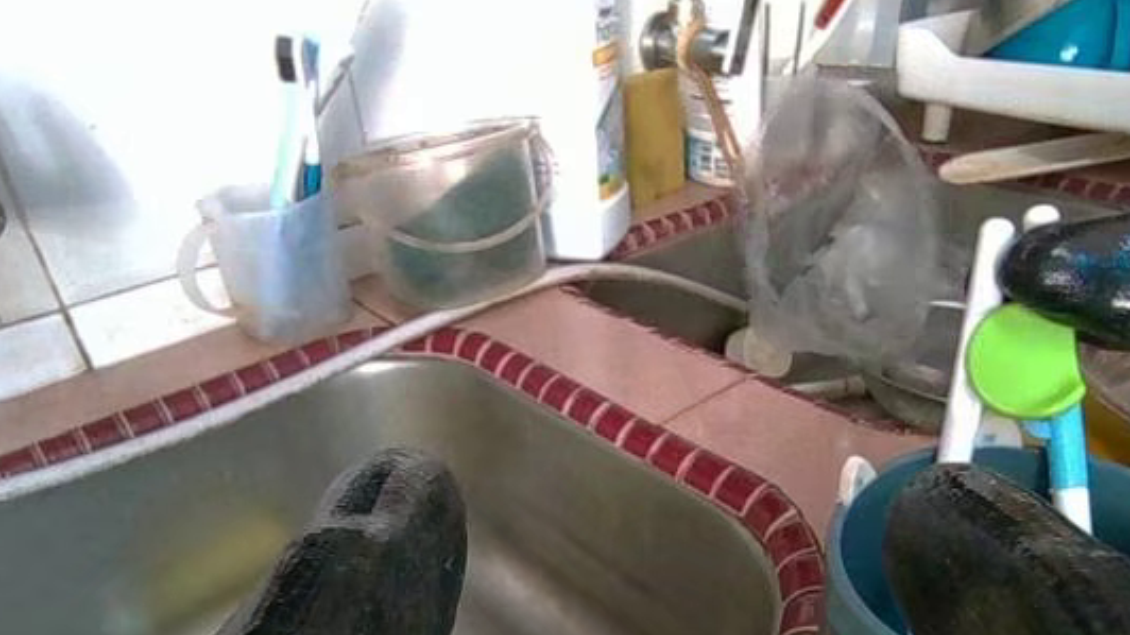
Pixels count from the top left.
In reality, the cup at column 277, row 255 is 8.8 cm wide.
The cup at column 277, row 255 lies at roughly 45.2 cm from the camera.
